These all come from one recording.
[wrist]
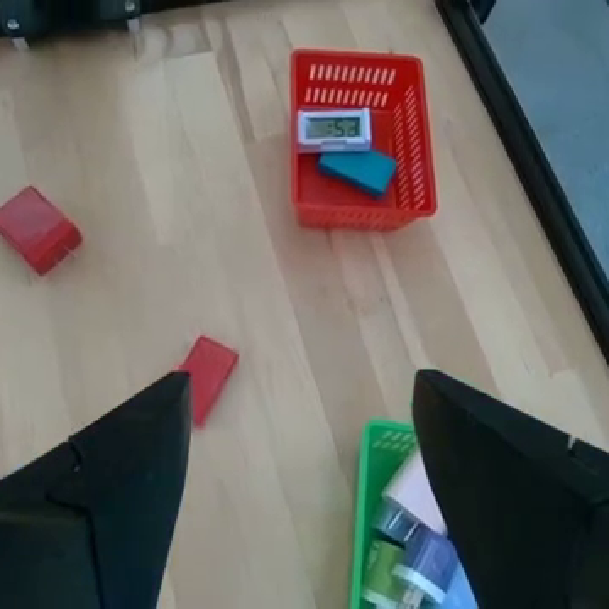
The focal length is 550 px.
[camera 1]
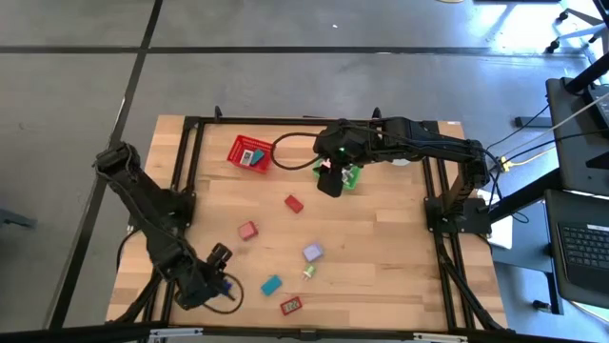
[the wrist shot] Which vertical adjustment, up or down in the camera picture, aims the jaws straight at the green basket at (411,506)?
Down.
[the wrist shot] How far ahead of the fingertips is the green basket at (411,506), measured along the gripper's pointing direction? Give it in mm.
188 millimetres.
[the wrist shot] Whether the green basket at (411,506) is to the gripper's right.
Yes.
